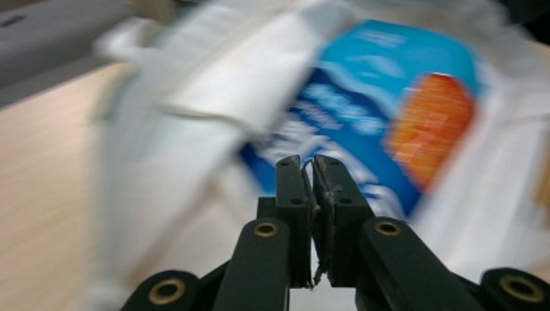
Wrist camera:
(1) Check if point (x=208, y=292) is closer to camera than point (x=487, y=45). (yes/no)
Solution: yes
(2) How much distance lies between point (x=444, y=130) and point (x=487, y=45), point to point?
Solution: About 9 centimetres.
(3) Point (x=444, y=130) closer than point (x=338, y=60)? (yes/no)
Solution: yes
